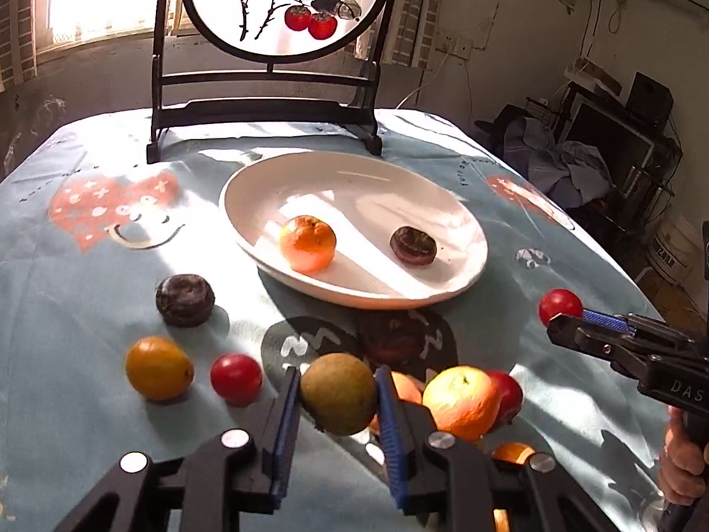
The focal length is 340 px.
In reality, the dark fruit is 44 mm wide.
Of the dark fruit and the screen, the one farther from the camera is the screen.
Measured across, the pear comes to 25 mm.
